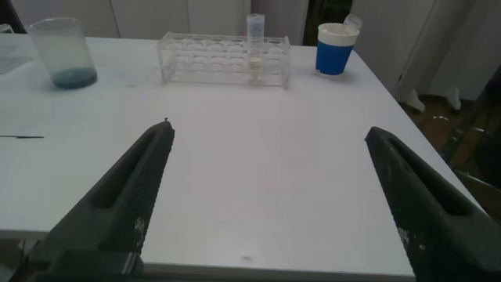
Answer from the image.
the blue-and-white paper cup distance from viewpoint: 468mm
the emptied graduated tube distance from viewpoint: 425mm
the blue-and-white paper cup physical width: 65mm
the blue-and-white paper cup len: 98mm
